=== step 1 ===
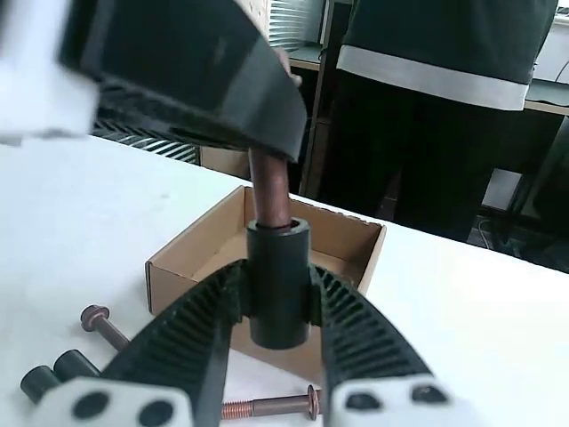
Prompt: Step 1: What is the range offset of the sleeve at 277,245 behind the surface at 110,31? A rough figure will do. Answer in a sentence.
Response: From the camera, the sleeve at 277,245 is more distant than the surface at 110,31 by 0.07 m.

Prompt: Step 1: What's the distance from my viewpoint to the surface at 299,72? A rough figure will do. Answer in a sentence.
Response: The surface at 299,72 lies at roughly 1.54 m from the camera.

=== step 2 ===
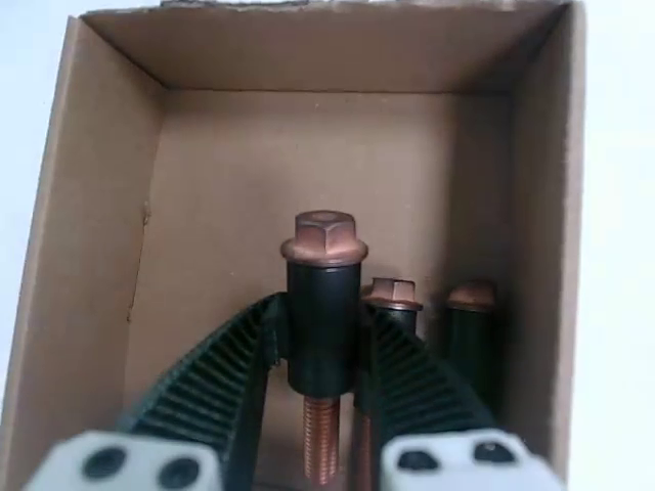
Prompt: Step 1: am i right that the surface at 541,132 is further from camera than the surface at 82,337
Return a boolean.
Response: true

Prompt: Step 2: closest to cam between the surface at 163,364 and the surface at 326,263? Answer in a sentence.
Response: Between the surface at 326,263 and the surface at 163,364, the nearer to the camera turns out to be the surface at 326,263.

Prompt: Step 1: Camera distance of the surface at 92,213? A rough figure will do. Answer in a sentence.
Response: In camera coordinates, the surface at 92,213 has a depth of 0.42 m.

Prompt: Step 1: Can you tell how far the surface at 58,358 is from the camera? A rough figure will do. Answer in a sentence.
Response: The estimated depth of the surface at 58,358 from the camera is 0.27 m.

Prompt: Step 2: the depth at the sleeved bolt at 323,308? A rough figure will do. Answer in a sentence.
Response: The distance from the camera to the sleeved bolt at 323,308 is 0.12 m.

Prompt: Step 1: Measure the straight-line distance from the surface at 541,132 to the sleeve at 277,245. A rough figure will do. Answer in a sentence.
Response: Measured point to point, the surface at 541,132 and the sleeve at 277,245 are 1.67 m apart.

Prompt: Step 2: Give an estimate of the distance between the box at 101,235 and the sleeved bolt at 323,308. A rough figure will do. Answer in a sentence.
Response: The distance from the box at 101,235 to the sleeved bolt at 323,308 is 0.10 m.

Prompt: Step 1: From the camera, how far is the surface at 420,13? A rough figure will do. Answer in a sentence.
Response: The distance from the camera to the surface at 420,13 is 0.63 m.

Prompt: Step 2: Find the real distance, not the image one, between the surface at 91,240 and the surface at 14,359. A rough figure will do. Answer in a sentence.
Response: The distance separating the surface at 91,240 and the surface at 14,359 is roughly 0.05 m.

